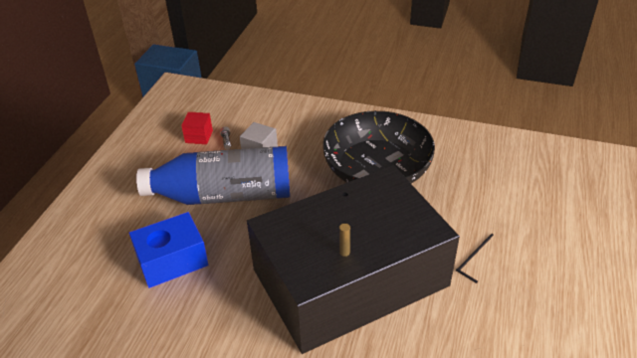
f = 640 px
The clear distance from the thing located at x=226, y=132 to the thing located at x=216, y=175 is 5.1 centimetres.
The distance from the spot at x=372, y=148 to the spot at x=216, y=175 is 19.7 centimetres.
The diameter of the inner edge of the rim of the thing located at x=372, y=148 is 12.3 centimetres.
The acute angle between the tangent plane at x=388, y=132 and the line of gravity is 47 deg.
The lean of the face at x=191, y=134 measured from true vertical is 0 deg.
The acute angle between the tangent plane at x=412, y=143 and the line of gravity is 47 deg.
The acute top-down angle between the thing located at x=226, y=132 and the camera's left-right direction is 78 deg.
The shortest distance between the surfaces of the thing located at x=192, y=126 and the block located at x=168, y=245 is 15.1 centimetres.
